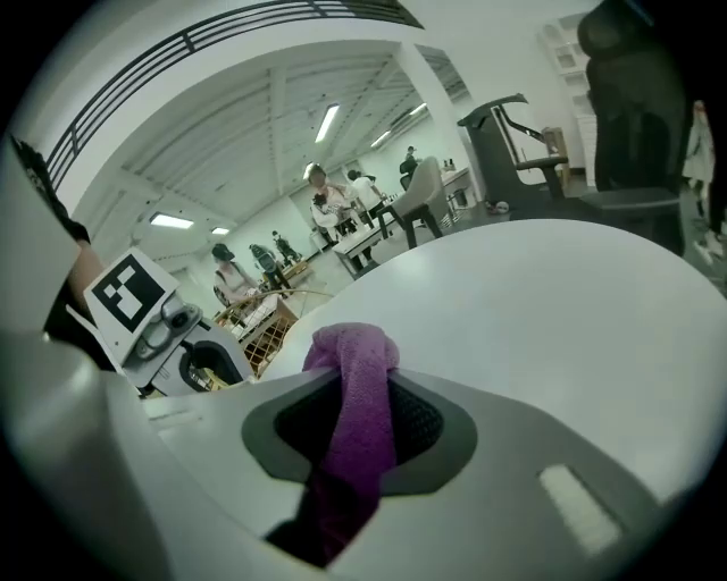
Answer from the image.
<question>Estimate how far from the lens the cloth is. (Unit: inches) Answer in JSON.</question>
<answer>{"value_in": 3.0}</answer>
